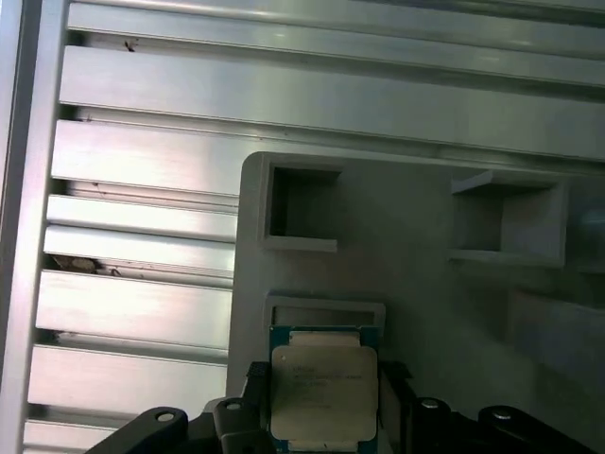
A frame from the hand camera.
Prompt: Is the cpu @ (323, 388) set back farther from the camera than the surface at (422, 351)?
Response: nope

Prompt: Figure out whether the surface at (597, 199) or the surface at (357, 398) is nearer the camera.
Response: the surface at (357, 398)

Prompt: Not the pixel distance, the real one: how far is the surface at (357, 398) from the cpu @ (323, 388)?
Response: 1.4 cm

